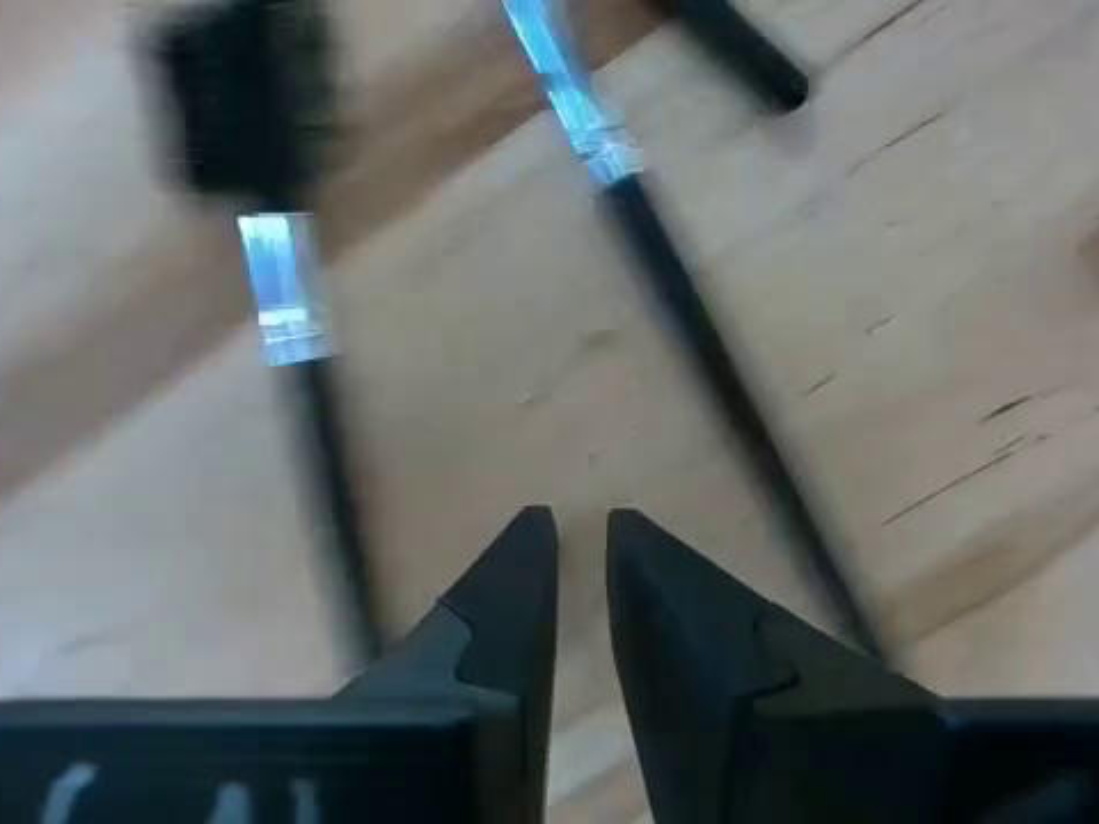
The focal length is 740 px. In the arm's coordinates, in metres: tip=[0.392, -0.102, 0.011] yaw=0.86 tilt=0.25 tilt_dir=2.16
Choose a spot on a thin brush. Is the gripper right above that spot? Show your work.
Thin brush: at (603, 145)
Spot straight below the gripper: (585, 542)
Offset right in the picture ≈ 0.002 m
Offset up in the picture ≈ 0.057 m
Picture right, in the arm's axes = (cos(yaw), sin(yaw)) = (cos(0.86), sin(0.86)) = (0.652, 0.758)
Picture up, in the arm's axes = (-sin(yaw), cos(yaw)) = (-0.758, 0.652)
Move = offset right × picture right + offset up × picture up = 0.002 × (0.652, 0.758) + 0.057 × (-0.758, 0.652) = (-0.042, 0.039) m
New position = tip + move = (0.392, -0.102) + (-0.042, 0.039) = (0.350, -0.063) m
Length of the move = √((-0.042)² + 0.039²) = 0.057 m
Lined up (within 0.02 m)? 0.057 ≥ 0.02, so no
